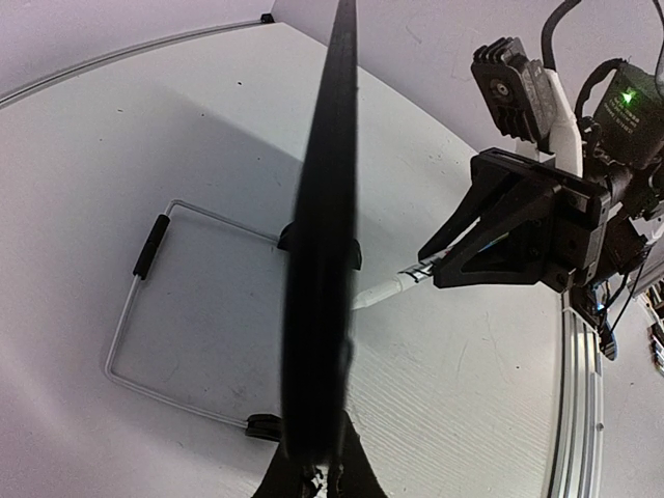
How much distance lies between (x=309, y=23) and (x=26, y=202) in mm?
667

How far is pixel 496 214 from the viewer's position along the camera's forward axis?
0.581ft

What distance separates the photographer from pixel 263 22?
678 millimetres

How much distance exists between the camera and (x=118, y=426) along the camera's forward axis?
0.556ft

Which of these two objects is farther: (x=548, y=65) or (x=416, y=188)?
(x=416, y=188)

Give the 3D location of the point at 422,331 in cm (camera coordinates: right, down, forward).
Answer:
(9.1, 8.2, 31.0)

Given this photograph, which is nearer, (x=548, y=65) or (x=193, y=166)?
(x=548, y=65)

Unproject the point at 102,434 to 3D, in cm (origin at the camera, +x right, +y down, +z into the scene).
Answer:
(-13.3, 11.5, 16.2)

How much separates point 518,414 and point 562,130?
27.8 centimetres

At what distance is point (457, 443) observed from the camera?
0.826ft

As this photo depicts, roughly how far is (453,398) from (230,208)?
261 mm

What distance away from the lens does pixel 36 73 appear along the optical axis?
308 mm

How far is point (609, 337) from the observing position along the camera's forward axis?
1.429 feet

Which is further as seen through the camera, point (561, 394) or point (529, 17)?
point (529, 17)

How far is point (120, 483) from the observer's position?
0.149m

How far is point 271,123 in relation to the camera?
1.333ft

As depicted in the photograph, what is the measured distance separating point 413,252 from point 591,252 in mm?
213

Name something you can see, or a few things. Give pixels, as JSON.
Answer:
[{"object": "whiteboard", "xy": [323, 260]}, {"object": "wire stand", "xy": [151, 247]}]
